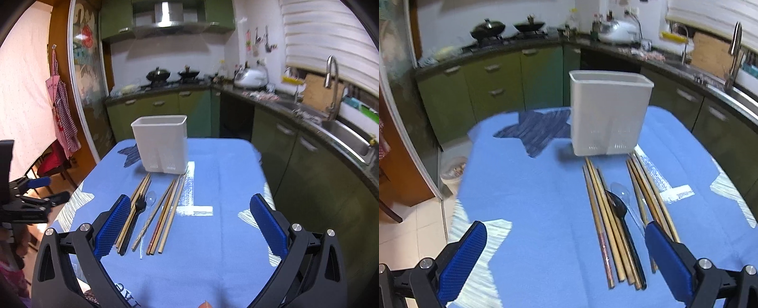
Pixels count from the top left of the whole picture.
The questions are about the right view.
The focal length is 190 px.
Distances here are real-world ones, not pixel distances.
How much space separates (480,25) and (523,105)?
873 millimetres

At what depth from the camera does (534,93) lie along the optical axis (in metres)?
1.70

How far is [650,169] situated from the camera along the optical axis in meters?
0.36

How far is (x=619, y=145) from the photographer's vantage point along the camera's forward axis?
0.38 metres

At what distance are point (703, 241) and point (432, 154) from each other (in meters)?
1.66

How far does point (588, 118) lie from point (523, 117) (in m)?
0.24

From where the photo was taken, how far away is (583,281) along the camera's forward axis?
0.20 meters

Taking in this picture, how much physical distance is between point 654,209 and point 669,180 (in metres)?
0.09

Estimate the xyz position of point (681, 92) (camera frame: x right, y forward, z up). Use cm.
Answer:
(53.2, 75.6, 30.2)

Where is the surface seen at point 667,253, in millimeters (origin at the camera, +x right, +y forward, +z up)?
(48, 74, -47)

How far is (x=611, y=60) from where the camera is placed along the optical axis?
1109 millimetres

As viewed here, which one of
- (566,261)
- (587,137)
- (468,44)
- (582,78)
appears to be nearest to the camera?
(566,261)

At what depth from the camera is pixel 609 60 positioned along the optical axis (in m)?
1.12

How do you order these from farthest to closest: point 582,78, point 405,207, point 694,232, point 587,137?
point 405,207 → point 587,137 → point 582,78 → point 694,232

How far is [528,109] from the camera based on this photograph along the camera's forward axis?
5.815ft

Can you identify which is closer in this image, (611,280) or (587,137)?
(611,280)

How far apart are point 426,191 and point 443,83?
82.0cm

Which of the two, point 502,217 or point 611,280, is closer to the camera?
point 611,280

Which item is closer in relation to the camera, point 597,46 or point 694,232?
point 694,232

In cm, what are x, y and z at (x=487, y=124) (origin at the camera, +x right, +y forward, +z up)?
(-22.0, 48.8, 8.4)

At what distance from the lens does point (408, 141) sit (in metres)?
0.79

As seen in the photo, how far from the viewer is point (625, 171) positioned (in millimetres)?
355

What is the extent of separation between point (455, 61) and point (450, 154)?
0.83 m
